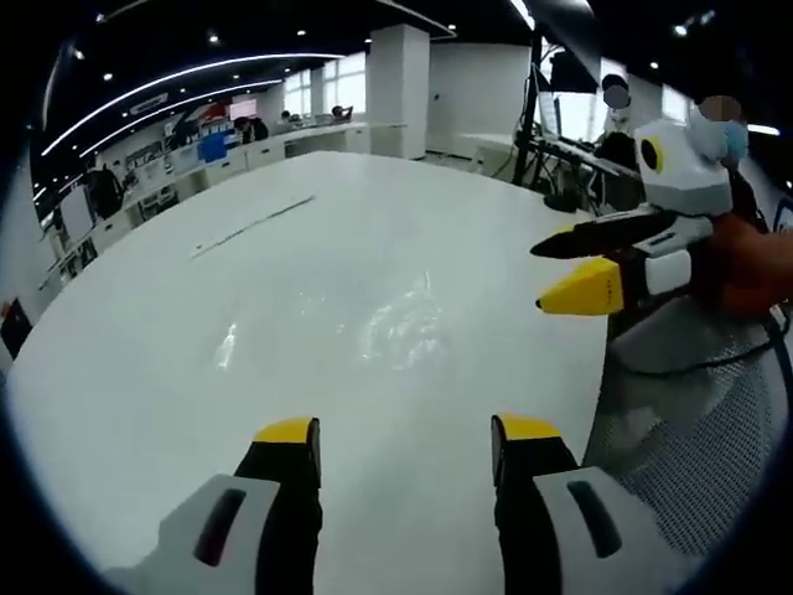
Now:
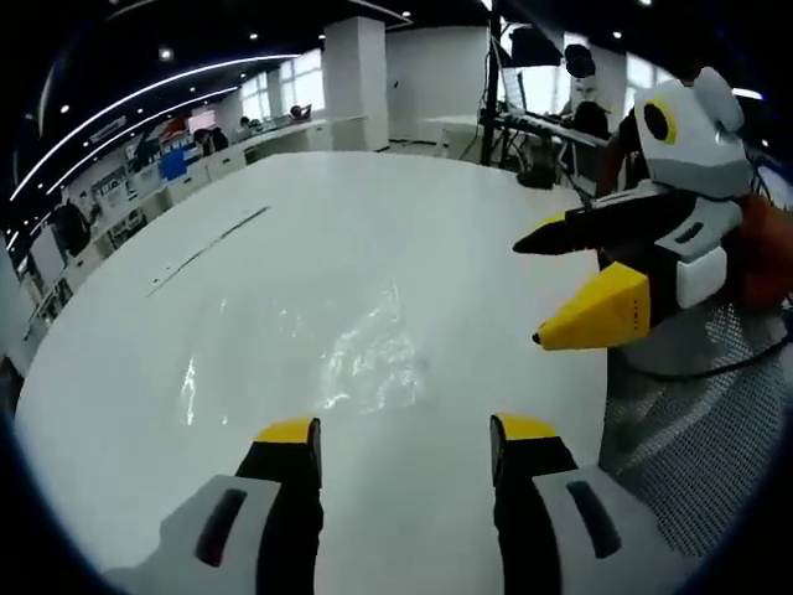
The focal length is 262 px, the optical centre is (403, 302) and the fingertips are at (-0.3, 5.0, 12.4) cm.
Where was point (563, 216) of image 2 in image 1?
[572, 228]
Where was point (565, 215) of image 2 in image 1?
[574, 227]
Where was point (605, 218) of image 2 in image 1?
[605, 231]
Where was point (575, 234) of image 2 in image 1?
[581, 244]
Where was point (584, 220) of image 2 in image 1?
[589, 232]
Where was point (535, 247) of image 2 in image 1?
[549, 252]
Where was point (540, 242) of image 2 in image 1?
[553, 248]
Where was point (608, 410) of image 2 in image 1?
[600, 404]
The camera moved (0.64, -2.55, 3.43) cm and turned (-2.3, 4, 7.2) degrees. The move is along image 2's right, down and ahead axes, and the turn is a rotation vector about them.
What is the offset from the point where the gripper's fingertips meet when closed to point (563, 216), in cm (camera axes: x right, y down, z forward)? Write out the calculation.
In image 1: (572, 228)
Lens distortion: too large to triangulate
Estimated depth ≈ 15.9 cm
Right of the camera ≈ 11.7 cm
Down from the camera ≈ -6.3 cm
From the fingertips = (right, down, depth) − fingertips = (11.7, -6.3, 15.9) − (-0.3, 5.0, 12.4) = (12.0, -11.3, 3.5) cm
Is that point where the fingertips would close? no
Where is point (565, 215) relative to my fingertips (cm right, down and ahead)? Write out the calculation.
In image 1: (574, 227)
Lens distortion: too large to triangulate
Estimated depth ≈ 15.6 cm
Right of the camera ≈ 11.7 cm
Down from the camera ≈ -6.3 cm
From the fingertips = (right, down, depth) − fingertips = (11.7, -6.3, 15.6) − (-0.3, 5.0, 12.4) = (12.0, -11.3, 3.2) cm
Is that point where the fingertips would close? no
